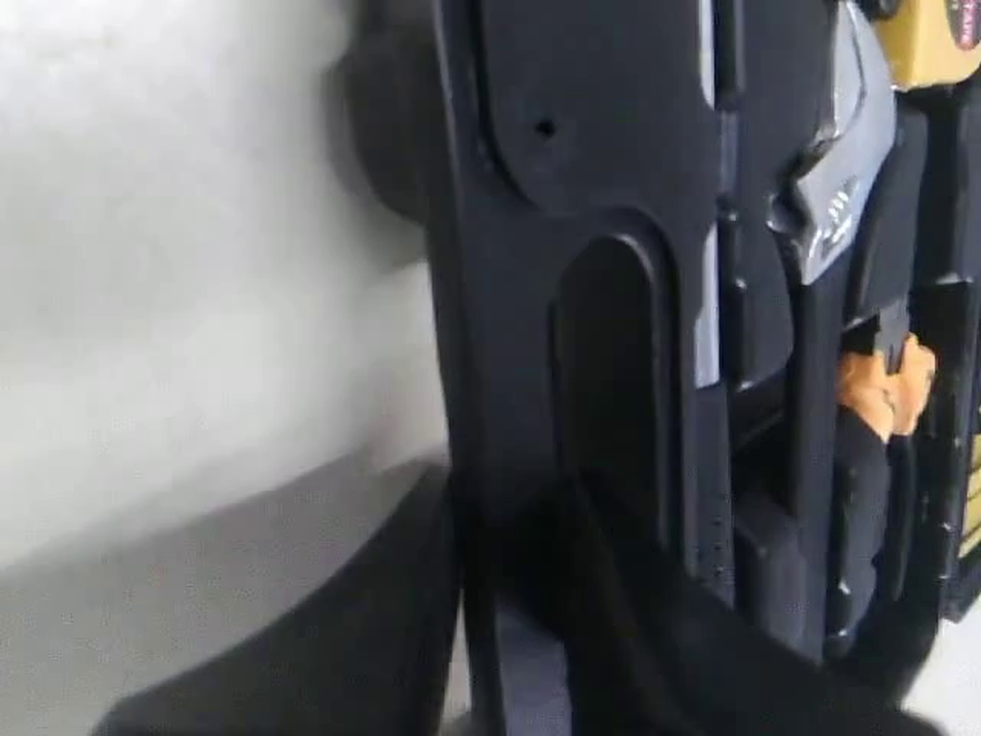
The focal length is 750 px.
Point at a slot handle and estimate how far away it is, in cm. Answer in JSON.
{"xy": [613, 385], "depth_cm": 12.5}
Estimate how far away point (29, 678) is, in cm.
10.3
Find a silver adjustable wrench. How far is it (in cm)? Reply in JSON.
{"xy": [836, 201], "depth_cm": 15.7}
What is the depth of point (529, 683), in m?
0.113
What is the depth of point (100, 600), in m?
0.107
